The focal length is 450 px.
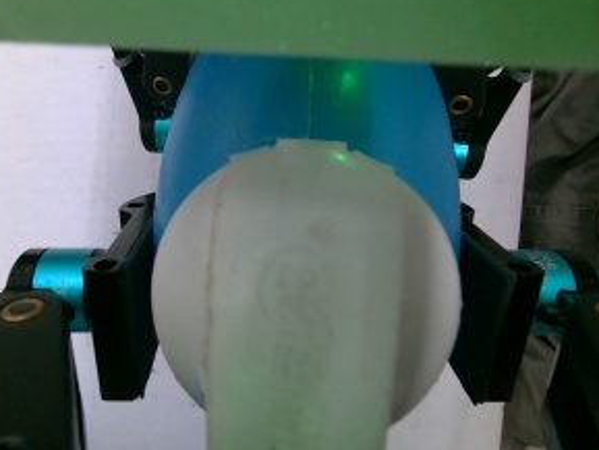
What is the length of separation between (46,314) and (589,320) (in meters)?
0.084

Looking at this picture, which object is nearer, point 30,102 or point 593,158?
point 30,102

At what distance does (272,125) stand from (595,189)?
0.402 meters

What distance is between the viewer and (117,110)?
32.1cm

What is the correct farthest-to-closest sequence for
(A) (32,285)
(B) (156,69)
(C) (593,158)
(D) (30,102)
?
(C) (593,158) > (D) (30,102) > (B) (156,69) > (A) (32,285)

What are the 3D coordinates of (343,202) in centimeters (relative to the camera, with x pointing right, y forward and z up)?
(0.5, 6.0, 0.3)

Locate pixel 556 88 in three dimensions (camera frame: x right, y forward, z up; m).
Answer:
(0.194, 0.363, 0.104)

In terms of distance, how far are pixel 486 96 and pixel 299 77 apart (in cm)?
6.6

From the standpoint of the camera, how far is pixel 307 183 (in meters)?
0.061

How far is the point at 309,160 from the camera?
6.4 centimetres

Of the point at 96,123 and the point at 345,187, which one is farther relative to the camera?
the point at 96,123

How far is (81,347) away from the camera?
1.048 feet

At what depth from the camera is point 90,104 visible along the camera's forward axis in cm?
32.0

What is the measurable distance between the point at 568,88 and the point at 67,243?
0.398 meters

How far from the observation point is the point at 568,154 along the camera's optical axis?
0.396 meters

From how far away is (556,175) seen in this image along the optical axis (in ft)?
1.316

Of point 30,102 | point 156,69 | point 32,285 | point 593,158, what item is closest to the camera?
point 32,285

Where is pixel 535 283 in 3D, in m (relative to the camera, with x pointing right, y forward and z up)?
(0.039, 0.080, -0.010)

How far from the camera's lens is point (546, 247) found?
403 millimetres

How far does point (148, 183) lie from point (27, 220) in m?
0.097

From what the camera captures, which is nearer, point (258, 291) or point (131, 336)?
point (258, 291)

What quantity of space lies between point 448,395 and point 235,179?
12.78 inches

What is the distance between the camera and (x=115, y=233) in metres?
0.321
